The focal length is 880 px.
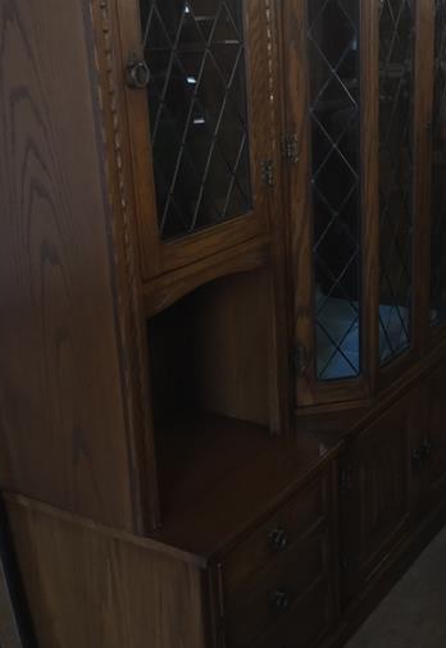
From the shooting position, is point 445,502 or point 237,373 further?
point 445,502

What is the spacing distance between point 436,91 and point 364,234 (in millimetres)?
502

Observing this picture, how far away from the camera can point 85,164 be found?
1375 millimetres

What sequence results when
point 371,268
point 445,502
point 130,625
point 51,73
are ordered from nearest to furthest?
point 51,73, point 130,625, point 371,268, point 445,502

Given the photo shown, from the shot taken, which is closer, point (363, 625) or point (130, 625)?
point (130, 625)

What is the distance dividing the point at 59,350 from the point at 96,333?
0.11 metres

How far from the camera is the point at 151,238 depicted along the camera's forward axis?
145 cm

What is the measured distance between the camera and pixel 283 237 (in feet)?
5.95

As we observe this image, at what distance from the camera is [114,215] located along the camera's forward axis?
1.38 meters

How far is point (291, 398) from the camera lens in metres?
2.03

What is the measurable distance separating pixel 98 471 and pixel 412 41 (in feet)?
3.99

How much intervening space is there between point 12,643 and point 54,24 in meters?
1.20

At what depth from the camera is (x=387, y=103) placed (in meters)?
1.99

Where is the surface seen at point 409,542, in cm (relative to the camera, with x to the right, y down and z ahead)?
(50, 58, 236)

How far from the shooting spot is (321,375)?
2.06 meters

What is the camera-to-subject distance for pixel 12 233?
1.53m

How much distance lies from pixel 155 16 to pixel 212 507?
2.98ft

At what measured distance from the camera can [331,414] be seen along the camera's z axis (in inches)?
81.0

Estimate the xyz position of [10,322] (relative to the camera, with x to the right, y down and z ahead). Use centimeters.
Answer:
(-38, 0, 160)

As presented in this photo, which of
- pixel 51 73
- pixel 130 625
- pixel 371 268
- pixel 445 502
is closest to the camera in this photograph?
pixel 51 73

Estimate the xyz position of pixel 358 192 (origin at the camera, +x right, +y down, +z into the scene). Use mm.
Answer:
(306, -298, 1967)

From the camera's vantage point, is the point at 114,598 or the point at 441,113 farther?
the point at 441,113

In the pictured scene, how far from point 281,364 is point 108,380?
0.51m
